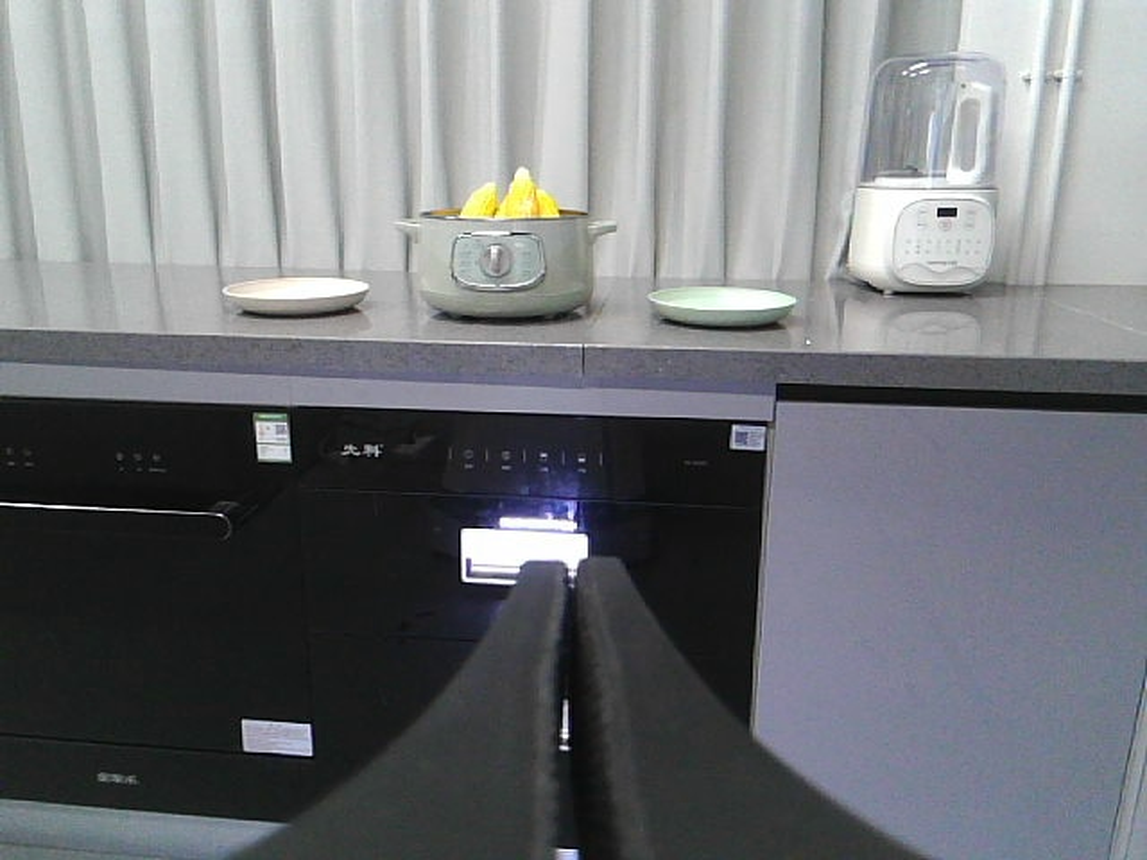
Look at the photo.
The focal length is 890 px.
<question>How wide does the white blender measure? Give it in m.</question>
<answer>about 0.21 meters</answer>
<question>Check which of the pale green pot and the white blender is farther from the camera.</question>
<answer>the white blender</answer>
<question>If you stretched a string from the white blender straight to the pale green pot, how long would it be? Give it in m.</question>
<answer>about 0.71 meters</answer>
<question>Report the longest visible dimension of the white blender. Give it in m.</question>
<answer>about 0.36 meters</answer>
